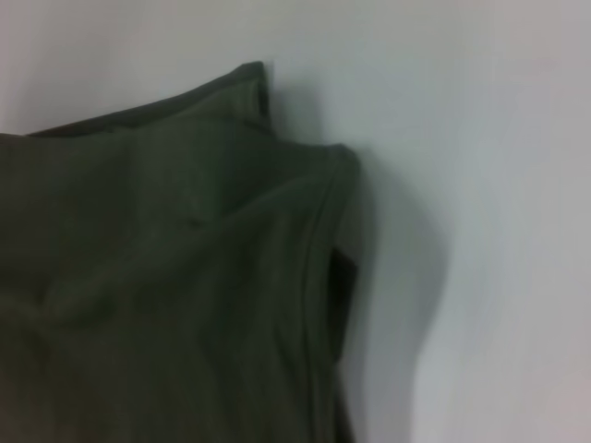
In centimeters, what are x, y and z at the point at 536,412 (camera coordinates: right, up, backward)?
(10.0, -8.1, -24.1)

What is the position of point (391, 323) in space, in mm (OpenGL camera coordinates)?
(44, -50, -277)

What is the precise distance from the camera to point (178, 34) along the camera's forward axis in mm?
396

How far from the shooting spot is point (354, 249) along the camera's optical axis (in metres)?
0.296

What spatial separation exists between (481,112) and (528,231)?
0.065 meters

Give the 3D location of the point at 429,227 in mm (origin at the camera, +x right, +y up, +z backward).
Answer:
(64, -2, -280)

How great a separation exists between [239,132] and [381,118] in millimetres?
89

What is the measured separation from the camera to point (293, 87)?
340mm

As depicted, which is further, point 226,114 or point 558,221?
point 226,114

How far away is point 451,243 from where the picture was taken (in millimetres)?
274

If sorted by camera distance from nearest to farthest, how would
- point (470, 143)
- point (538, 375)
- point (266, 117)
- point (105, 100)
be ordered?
point (538, 375) → point (470, 143) → point (266, 117) → point (105, 100)

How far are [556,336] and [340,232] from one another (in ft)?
0.378

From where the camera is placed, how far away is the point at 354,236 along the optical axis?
0.298 m

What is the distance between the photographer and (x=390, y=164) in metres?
0.298

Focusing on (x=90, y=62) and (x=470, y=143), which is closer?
(x=470, y=143)

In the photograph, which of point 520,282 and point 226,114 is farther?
point 226,114

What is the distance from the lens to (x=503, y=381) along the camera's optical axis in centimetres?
24.9

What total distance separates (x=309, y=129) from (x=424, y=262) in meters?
0.105

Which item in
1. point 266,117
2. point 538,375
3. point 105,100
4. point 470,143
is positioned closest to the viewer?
point 538,375

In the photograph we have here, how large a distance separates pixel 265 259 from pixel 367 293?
61 millimetres

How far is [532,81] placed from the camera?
275 millimetres

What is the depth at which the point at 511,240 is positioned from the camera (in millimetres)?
262
